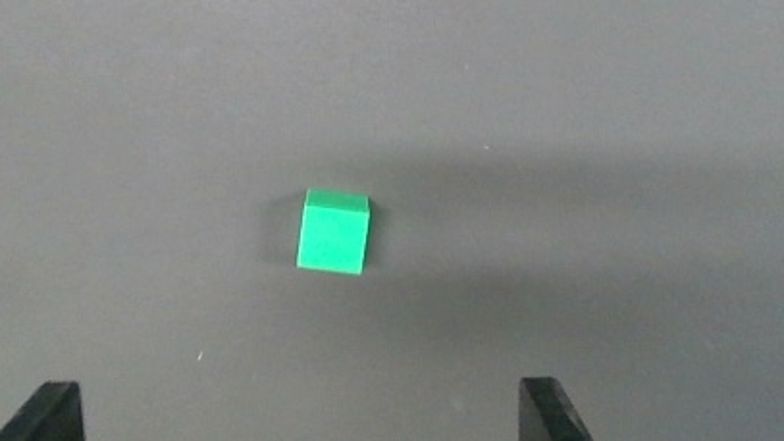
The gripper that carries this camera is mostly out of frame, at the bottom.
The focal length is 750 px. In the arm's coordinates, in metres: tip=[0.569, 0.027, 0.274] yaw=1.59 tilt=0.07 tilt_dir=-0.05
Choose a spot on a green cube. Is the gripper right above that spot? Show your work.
Green cube: at (334, 216)
Where the gripper would land: (335, 180)
Gap right in the picture ~ 0.000 m
Gap up in the picture ~ -0.013 m
Picture right, in the arm's axes = (cos(yaw), sin(yaw)) = (cos(1.59), sin(1.59)) = (-0.019, 1.000)
Picture up, in the arm's axes = (-sin(yaw), cos(yaw)) = (-1.000, -0.019)
Move = gap right * picture right + gap up * picture up = 0.000 * (-0.019, 1.000) + (-0.013) * (-1.000, -0.019) = (0.013, 0.000) m
Goal = tip + move = (0.569, 0.027) + (0.013, 0.000) = (0.582, 0.027) m
Length of the move = sqrt(0.013**2 + 0.000**2) = 0.013 m
Lined up (within 0.02 m)? 0.013 < 0.02, so yes
